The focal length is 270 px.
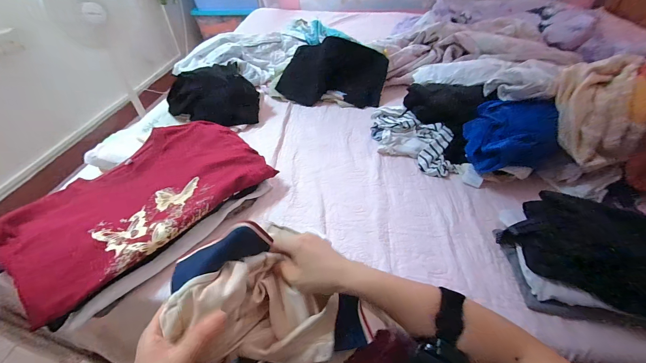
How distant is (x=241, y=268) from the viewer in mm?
305

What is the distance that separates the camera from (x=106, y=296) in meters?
0.414

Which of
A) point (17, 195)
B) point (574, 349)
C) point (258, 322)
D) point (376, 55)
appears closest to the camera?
point (258, 322)

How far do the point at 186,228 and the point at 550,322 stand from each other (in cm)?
59.6

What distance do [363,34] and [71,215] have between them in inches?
56.47

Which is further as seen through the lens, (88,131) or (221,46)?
(88,131)

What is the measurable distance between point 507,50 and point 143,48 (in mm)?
2211

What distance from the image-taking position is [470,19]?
1.337 metres

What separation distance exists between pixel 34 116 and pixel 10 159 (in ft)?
0.718

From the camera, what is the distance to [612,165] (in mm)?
508

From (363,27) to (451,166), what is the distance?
117.9 cm

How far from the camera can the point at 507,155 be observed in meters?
0.595

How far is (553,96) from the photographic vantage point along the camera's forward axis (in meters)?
0.604

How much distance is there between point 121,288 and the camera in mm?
425

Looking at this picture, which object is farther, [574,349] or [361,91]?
[361,91]

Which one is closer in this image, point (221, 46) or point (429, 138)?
point (429, 138)

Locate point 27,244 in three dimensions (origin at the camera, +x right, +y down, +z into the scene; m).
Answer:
(-0.452, 0.097, 0.415)

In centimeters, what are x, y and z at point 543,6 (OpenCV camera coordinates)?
(121.7, -96.7, 149.8)

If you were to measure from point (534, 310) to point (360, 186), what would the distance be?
36.5cm

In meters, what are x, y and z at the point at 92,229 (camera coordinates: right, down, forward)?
(-0.385, 0.080, 0.455)

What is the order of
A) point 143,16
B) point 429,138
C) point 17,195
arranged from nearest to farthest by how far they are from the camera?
point 429,138 < point 17,195 < point 143,16

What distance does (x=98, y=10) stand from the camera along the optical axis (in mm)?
1264

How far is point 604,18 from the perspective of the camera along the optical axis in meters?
1.289
